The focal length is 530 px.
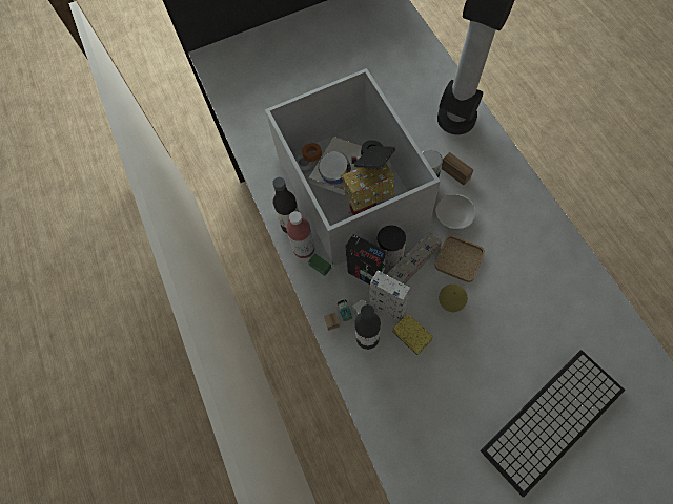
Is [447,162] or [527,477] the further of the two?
[447,162]

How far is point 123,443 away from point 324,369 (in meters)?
0.849

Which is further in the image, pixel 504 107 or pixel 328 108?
pixel 504 107

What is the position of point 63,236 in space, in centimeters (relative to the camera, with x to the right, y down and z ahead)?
(-128.9, -7.2, 249.5)

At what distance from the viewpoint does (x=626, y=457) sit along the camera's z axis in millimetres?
1214

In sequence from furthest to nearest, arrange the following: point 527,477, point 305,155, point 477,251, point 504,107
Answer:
point 504,107, point 305,155, point 477,251, point 527,477

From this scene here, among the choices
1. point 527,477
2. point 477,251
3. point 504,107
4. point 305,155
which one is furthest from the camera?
point 504,107

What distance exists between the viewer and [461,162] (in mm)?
1499

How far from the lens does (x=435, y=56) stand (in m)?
1.722

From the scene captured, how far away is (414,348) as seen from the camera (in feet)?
4.301

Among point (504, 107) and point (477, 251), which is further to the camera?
point (504, 107)

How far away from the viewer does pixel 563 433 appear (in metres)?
1.226

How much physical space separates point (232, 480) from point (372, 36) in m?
1.431

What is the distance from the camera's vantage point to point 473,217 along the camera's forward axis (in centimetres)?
145.2

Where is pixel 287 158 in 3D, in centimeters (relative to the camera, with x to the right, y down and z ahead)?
(-12.8, -24.6, 138.3)

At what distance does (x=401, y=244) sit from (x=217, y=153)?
1.574 m

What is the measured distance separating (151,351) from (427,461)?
1.424 metres

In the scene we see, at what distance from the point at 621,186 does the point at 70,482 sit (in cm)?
266.7

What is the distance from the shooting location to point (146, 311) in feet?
7.615

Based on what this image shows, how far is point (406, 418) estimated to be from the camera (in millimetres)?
1275

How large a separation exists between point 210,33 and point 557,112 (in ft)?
5.725

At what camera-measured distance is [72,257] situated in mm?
2447

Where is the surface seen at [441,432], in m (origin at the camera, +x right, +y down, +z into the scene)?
(0.249, 0.429, 1.258)
